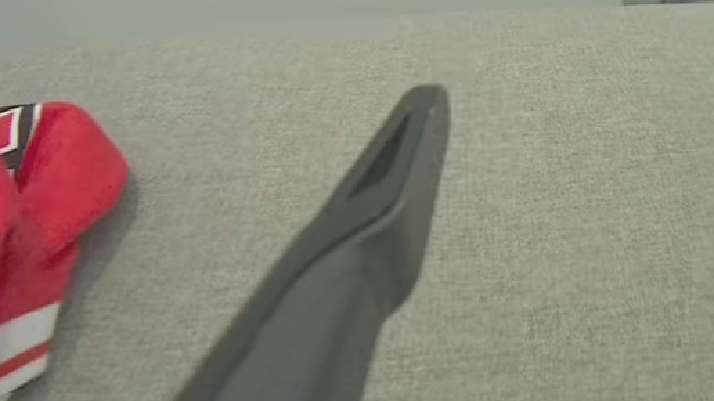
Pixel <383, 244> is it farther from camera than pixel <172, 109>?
No.
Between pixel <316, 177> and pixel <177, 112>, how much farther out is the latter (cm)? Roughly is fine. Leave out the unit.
5
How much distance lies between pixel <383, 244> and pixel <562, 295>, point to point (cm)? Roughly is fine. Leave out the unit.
15
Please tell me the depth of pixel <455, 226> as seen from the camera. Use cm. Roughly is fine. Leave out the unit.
25
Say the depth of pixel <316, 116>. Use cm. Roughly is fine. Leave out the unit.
32
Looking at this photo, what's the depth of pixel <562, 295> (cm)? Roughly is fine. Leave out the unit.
22
